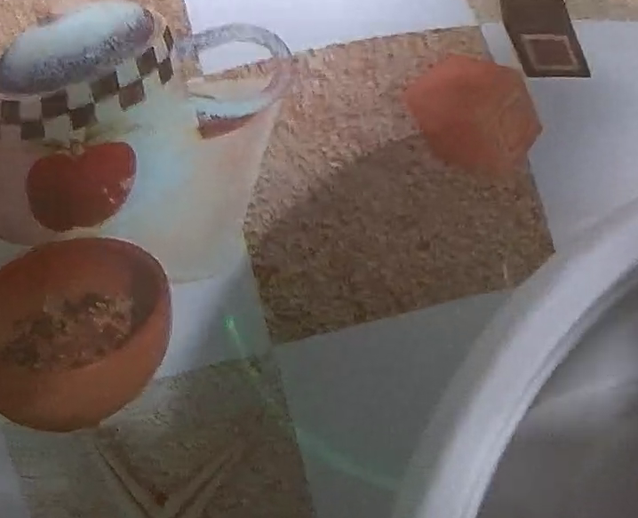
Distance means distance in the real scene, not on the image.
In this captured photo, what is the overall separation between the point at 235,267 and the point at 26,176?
0.051 metres

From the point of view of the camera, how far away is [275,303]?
10.2 centimetres

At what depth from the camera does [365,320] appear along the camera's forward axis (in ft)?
0.336

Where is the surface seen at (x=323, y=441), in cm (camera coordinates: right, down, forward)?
(0.1, 3.4, 9.9)

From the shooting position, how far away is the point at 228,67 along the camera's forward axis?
0.110 metres

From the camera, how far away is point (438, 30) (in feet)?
0.369

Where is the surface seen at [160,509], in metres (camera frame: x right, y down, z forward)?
(-0.032, 0.049, 0.097)

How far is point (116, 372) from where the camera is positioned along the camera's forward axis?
0.100 m

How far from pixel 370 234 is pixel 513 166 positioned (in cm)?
3.4

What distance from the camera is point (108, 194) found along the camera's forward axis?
105mm

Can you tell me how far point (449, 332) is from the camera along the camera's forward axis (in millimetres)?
103

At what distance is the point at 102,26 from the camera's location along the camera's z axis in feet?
0.361

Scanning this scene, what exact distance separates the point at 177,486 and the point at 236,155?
66mm

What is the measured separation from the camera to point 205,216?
105 mm

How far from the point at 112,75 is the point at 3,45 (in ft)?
0.106

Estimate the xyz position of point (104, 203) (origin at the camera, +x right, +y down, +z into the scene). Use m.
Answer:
(-0.043, -0.013, 0.105)

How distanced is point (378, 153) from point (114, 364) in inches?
2.62

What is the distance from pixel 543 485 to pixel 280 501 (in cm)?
5.2
